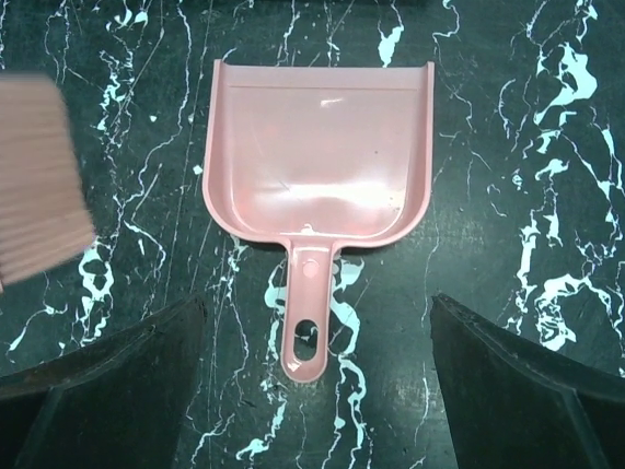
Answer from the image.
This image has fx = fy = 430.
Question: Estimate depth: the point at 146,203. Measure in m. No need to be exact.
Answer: 0.30

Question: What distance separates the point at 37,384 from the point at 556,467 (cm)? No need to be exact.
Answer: 9

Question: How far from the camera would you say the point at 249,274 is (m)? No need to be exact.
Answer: 0.29

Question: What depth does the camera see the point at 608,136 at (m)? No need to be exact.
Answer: 0.28

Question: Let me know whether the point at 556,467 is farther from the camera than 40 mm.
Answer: Yes.

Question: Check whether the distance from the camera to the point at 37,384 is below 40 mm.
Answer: No.

